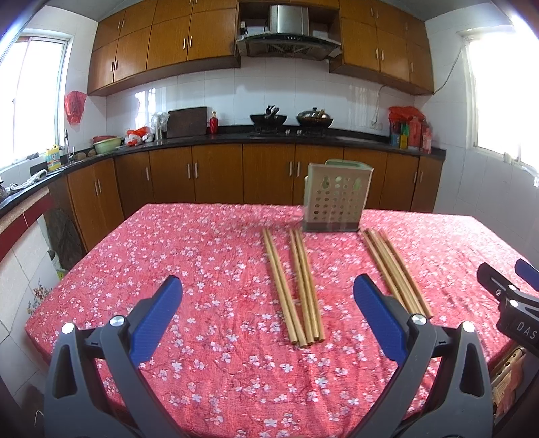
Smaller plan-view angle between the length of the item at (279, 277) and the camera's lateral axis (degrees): 81
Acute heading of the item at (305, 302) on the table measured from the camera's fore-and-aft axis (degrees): 1
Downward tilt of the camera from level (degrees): 25
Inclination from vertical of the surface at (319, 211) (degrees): 1
